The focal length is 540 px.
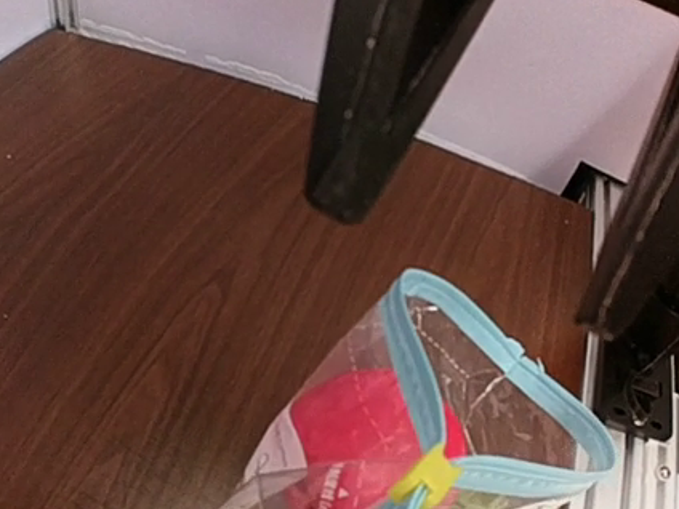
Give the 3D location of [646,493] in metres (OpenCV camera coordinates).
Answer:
(0.213, 0.167, 0.308)

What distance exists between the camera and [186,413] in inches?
12.30

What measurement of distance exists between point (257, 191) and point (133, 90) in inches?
8.14

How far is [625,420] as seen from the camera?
341 mm

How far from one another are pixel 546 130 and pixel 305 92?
0.277 metres

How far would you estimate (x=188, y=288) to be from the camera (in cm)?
37.5

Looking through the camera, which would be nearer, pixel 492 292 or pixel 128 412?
pixel 128 412

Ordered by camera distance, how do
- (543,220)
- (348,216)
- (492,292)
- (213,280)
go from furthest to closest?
1. (543,220)
2. (492,292)
3. (213,280)
4. (348,216)

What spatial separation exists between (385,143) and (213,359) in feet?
0.955

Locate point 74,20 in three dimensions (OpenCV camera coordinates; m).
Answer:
(-0.375, -0.329, 0.649)

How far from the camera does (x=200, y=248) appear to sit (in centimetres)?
40.0

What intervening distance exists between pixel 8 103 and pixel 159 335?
13.77 inches

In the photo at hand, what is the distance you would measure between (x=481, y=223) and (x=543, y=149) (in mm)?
161

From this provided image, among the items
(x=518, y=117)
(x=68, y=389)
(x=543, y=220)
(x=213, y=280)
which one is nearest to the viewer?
(x=68, y=389)

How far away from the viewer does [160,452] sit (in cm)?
29.3

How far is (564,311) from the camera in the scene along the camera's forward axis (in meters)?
0.413

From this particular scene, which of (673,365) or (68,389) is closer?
(68,389)

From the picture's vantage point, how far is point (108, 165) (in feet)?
1.464

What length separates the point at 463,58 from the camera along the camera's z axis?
0.519 metres

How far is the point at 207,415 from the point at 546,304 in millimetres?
277

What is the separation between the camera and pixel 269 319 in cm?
36.8

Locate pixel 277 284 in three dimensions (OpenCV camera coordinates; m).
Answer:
(-0.045, 0.021, 0.390)
